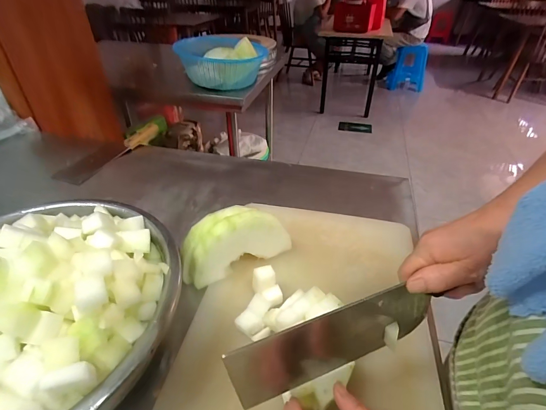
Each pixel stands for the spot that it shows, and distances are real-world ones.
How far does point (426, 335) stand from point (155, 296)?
329mm

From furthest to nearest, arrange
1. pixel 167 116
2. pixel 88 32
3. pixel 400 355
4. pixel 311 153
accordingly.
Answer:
pixel 311 153 > pixel 167 116 > pixel 88 32 > pixel 400 355

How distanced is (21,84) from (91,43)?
35.6cm

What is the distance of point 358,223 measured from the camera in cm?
58.1

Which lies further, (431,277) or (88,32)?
(88,32)

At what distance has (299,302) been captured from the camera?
0.395 m

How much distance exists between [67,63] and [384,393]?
1336 millimetres

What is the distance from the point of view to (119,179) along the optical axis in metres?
0.712

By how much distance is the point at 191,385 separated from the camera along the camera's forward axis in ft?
1.267

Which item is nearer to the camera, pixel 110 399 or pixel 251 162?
pixel 110 399

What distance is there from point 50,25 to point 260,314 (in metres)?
1.201

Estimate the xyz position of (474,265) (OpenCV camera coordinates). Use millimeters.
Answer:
(173, 51, 271)

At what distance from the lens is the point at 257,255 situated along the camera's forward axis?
0.500 m

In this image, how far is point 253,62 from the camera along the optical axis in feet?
3.901

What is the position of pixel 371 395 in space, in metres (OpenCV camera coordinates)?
(0.115, 0.220, 0.367)

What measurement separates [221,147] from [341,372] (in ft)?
4.983

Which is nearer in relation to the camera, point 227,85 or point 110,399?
point 110,399

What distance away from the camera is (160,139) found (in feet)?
5.741

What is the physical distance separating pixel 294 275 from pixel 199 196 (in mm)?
300

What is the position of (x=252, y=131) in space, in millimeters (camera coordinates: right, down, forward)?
(-166, -613, 2632)

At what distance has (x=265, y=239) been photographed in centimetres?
47.9

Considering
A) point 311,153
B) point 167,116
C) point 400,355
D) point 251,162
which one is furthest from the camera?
point 311,153

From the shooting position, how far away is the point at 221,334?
44.0cm
